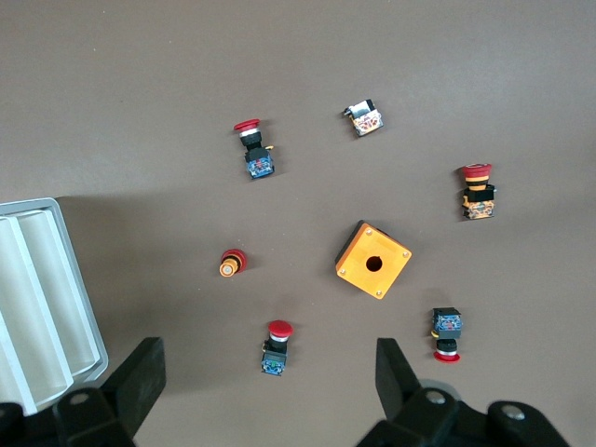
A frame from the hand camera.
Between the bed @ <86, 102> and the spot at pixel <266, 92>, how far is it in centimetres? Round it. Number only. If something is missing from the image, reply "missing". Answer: missing
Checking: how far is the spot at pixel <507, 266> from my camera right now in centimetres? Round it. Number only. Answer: 54
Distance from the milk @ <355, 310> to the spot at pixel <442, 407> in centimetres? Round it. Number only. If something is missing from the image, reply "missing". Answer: missing
